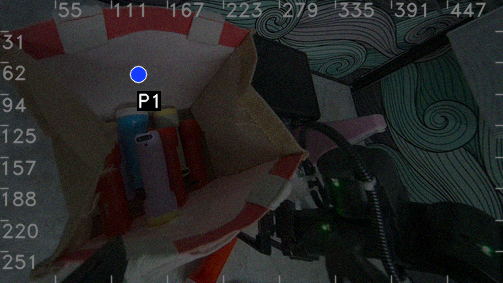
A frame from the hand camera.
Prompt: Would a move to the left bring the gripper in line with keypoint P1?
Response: Yep.

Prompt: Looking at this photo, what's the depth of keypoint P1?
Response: It's 285 millimetres away.

